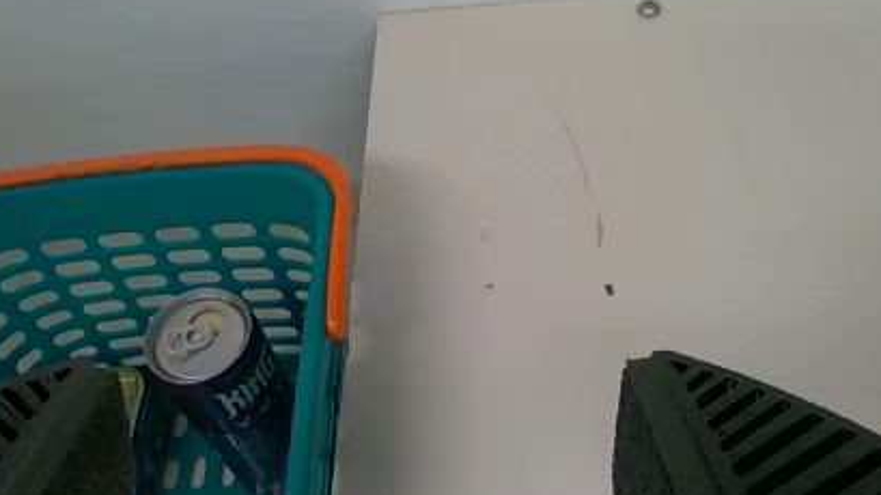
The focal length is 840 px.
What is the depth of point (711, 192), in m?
0.43
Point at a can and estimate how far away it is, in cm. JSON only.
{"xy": [210, 358], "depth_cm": 40.3}
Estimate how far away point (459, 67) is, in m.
0.51
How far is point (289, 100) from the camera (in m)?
0.61
